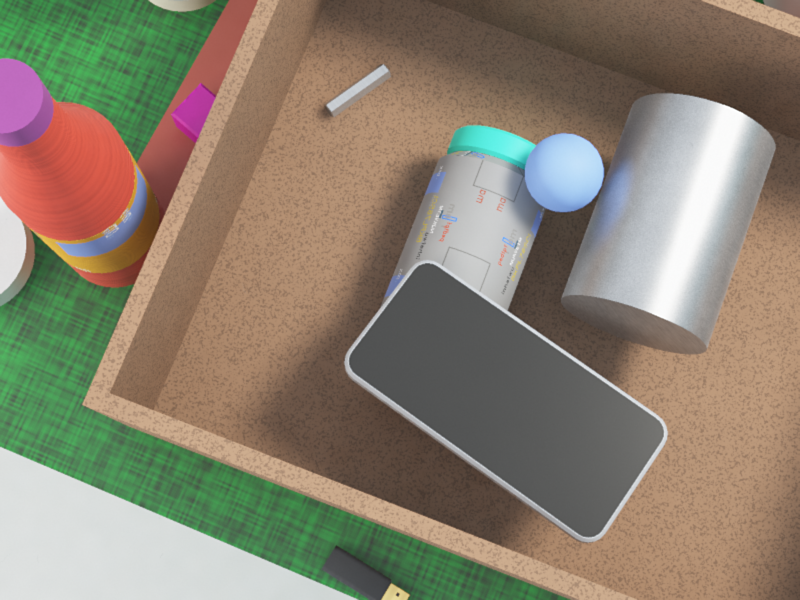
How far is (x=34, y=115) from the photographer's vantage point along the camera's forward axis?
19.01 inches

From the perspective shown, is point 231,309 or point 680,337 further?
point 231,309

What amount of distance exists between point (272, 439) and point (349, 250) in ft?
0.373

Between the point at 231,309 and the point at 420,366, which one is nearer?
the point at 420,366

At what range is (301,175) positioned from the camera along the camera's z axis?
718 mm

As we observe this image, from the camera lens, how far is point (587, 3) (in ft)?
2.189

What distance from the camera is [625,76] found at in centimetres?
73.5

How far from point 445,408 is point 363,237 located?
13.6 cm

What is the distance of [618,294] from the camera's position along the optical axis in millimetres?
611

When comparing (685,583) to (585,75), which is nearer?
(685,583)

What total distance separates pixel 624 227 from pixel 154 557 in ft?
3.553

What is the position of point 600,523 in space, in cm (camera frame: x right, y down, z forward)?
(9.6, 10.7, 60.5)

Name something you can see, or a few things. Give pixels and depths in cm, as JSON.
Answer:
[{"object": "bottle", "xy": [73, 181], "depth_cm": 54.6}, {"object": "ball", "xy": [564, 172], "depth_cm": 62.9}]

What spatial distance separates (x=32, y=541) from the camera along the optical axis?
5.111ft

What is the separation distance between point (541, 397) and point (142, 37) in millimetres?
316

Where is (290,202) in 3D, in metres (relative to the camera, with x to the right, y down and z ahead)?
(-0.062, -0.055, 0.715)

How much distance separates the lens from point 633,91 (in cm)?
73.3

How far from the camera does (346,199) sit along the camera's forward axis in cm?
71.6
